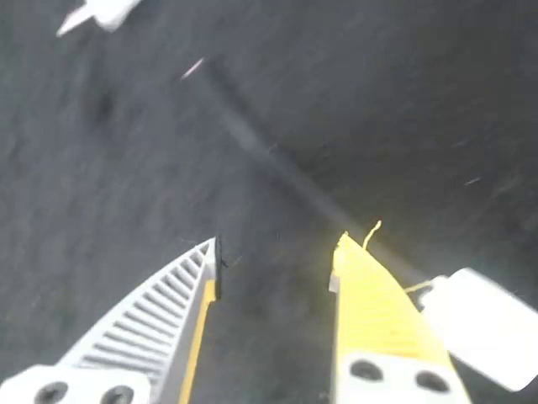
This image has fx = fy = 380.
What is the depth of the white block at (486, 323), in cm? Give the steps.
True span ≈ 3.6 cm
Opposite edges: (461, 361), (508, 291)
Span in pixels = √((508 - 461)² + (361 - 291)²) = 84 px
Depth = focal length · true span / span in pixels = 380 · 3.6 / 84 = 16.3 cm
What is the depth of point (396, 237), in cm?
15.8
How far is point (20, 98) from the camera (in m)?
0.139
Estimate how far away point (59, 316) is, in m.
0.166
